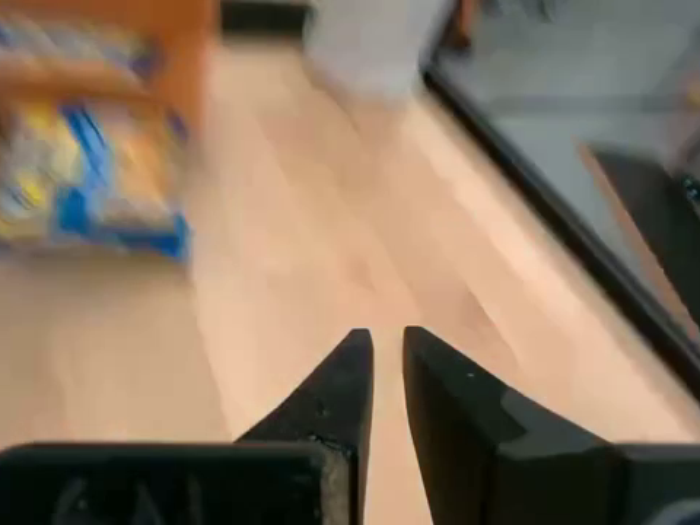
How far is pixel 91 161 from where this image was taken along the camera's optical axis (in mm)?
285

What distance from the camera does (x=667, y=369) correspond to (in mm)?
333

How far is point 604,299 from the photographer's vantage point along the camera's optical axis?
1.193 feet

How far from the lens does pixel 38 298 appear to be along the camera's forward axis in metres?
0.254

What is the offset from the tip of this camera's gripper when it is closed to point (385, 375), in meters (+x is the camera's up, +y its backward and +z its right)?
(-0.047, -0.167, 0.013)

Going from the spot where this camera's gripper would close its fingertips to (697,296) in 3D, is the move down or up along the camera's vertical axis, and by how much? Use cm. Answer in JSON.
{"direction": "down", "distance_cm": 10.5}

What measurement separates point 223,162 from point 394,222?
0.139 m

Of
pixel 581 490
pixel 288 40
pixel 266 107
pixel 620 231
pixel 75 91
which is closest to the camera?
pixel 581 490

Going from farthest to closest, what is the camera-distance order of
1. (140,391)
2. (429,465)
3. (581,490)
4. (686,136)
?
(686,136), (140,391), (429,465), (581,490)

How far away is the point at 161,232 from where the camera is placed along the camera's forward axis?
0.271 metres

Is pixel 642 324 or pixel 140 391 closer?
pixel 140 391

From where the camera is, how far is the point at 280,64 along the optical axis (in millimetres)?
474

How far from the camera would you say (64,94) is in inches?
12.27

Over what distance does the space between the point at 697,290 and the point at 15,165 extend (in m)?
2.086

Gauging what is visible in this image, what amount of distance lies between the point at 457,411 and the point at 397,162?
0.361 m

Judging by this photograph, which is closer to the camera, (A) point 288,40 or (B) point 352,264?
(B) point 352,264

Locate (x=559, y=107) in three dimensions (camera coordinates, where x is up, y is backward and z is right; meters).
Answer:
(0.812, -2.477, 1.093)

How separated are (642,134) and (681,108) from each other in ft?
2.137

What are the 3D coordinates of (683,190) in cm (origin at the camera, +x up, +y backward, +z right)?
(33.5, -220.4, 154.8)

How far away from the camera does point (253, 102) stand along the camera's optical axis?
42.0 cm

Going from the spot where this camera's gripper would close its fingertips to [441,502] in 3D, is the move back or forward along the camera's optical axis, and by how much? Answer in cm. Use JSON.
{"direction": "back", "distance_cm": 3.0}

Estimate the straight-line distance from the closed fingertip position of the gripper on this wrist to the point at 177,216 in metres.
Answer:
0.209

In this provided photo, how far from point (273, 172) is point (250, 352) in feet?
0.517

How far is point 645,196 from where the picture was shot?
6.875 feet

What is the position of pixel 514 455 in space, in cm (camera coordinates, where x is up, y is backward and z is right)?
(-2.2, -5.4, 1.9)

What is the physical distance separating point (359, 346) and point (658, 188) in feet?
8.282

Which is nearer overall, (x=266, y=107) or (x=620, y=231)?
(x=266, y=107)
